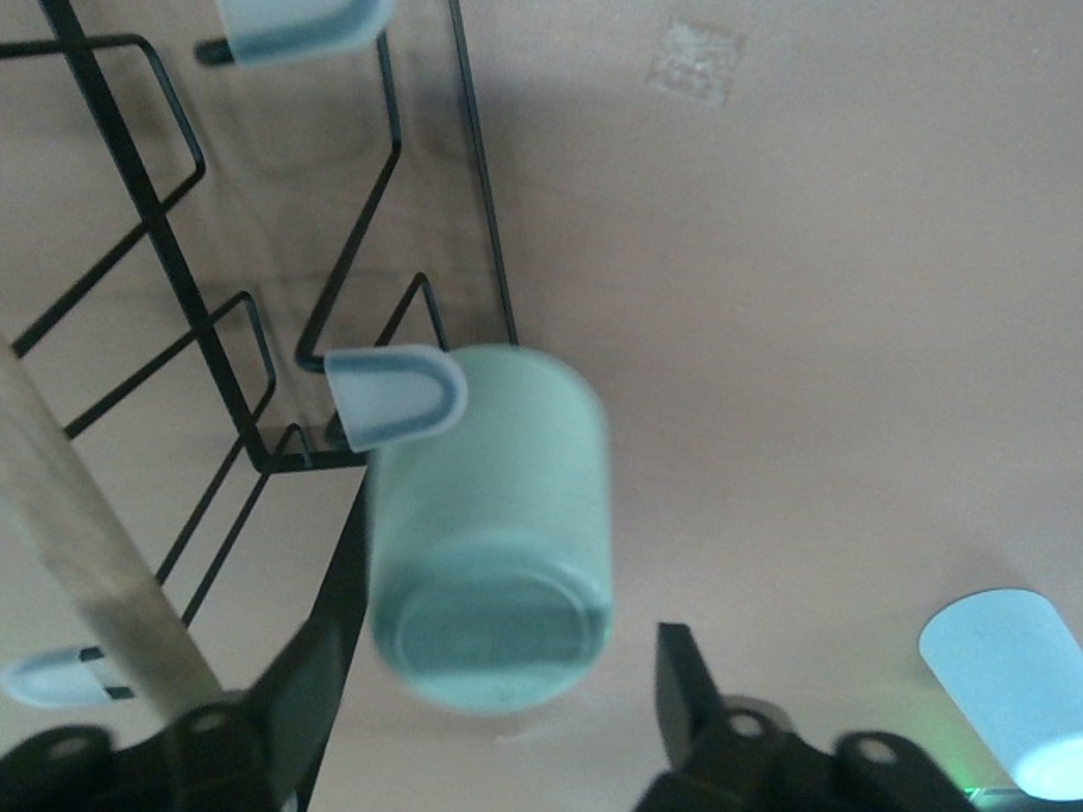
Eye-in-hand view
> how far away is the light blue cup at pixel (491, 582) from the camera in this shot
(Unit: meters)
Looking through the camera, the light blue cup at pixel (491, 582) is about 0.156 meters away.
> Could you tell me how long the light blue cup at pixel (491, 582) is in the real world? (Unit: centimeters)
The longest visible dimension of the light blue cup at pixel (491, 582) is 10.8 centimeters.
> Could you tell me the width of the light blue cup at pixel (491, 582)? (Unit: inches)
The light blue cup at pixel (491, 582) is roughly 2.5 inches across.
